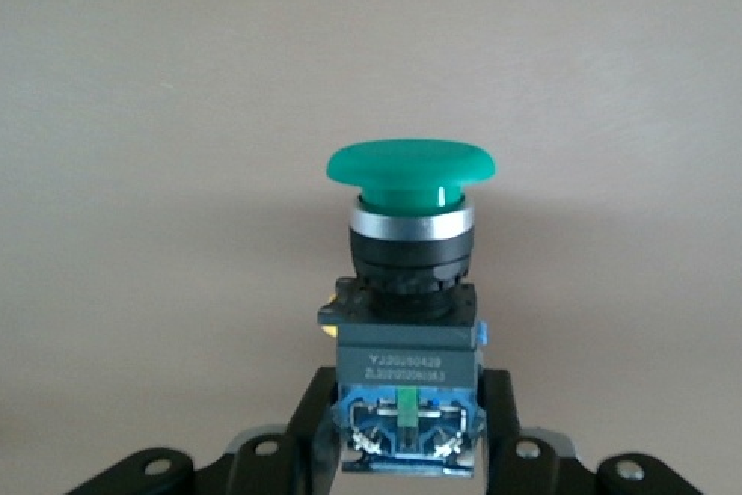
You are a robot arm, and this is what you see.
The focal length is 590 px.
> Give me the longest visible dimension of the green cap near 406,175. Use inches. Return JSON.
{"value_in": 1.5}
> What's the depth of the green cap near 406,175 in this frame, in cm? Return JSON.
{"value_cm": 12.9}
